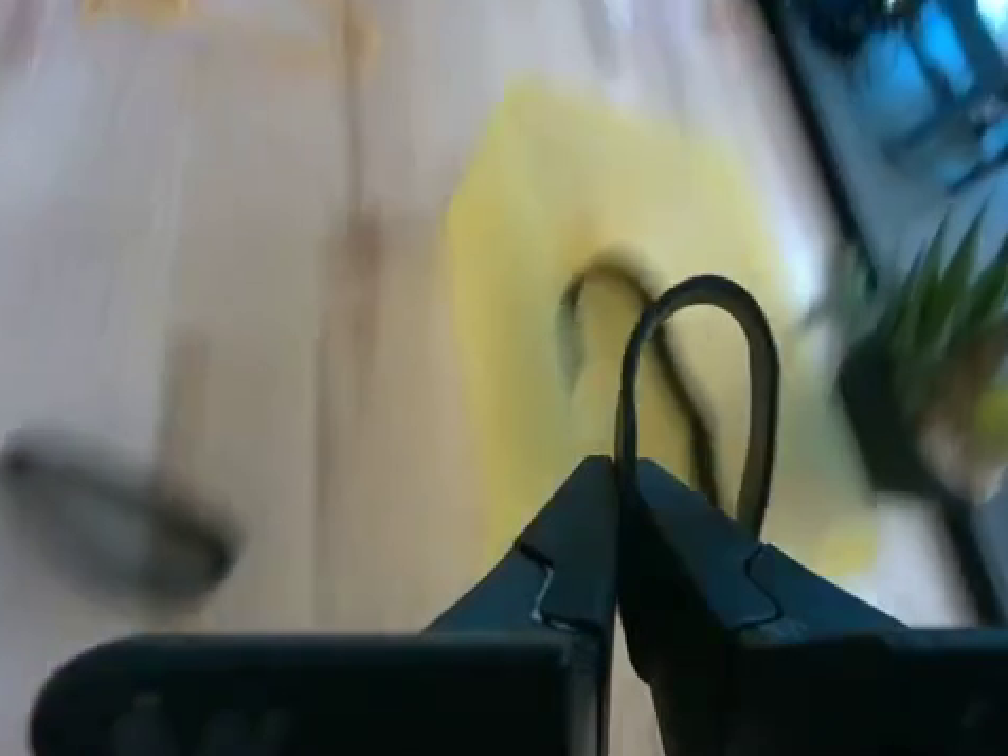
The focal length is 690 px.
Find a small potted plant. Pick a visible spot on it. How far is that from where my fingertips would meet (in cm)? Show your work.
Where the fingertips would meet: pixel (635, 494), depth ≈ 10.9 cm
Small potted plant: pixel (941, 414), depth ≈ 31.0 cm
Ahead = object depth - fingertip depth = 31.0 - 10.9 = 20.1 cm
Right of the fingertips ≈ 15.8 cm
Down from the fingertips ≈ -0.2 cm
Straight-line distance = sqrt(ahead^2 + right^2 + down^2) = sqrt(20.1^2 + 15.8^2 + (-0.2)^2) = 25.6 cm
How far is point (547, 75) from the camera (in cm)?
36.4
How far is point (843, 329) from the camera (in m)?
0.418
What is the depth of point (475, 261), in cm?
25.3
